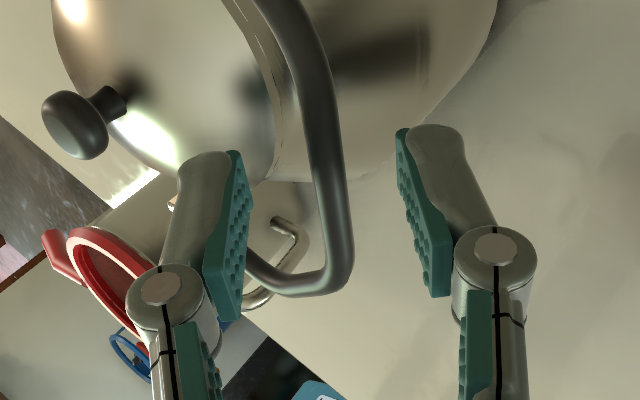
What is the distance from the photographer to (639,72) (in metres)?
0.176

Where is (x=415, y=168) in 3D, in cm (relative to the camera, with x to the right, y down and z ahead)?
(1.8, -0.6, 11.2)

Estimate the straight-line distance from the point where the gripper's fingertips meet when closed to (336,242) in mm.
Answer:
11

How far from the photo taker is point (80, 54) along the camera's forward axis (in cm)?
15.2

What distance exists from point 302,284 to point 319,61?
69 mm

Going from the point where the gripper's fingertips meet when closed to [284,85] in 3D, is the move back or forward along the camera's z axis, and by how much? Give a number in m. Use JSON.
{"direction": "forward", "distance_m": 0.022}

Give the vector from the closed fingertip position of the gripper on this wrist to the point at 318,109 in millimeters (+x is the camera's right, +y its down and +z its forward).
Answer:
(-1, -15, -18)

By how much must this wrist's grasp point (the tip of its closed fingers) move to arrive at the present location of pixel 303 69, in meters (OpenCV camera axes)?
(-0.004, -0.021, -0.022)

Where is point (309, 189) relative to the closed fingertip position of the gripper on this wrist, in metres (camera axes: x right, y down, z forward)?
(-0.006, -0.005, 0.194)

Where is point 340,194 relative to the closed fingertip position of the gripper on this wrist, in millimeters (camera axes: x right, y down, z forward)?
(3, -1, -4)

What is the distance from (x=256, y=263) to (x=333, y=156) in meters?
0.073

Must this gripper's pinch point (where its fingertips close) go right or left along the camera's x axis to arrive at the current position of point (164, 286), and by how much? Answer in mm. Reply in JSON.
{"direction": "left", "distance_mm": 26}

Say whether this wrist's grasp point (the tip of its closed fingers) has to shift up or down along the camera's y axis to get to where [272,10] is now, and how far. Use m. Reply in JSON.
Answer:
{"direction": "up", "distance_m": 0.030}

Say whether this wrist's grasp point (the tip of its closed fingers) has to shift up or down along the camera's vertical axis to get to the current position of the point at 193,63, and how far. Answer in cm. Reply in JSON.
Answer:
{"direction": "up", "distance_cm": 3.1}

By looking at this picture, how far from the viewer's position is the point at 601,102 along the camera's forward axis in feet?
0.619

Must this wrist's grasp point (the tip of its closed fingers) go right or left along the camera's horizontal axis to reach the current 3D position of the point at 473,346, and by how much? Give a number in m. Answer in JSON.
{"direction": "right", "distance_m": 0.021}

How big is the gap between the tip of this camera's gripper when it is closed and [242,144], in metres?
0.038

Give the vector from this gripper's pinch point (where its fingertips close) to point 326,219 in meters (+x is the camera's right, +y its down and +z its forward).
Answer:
(0.001, 0.005, 0.001)

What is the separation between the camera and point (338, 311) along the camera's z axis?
379mm
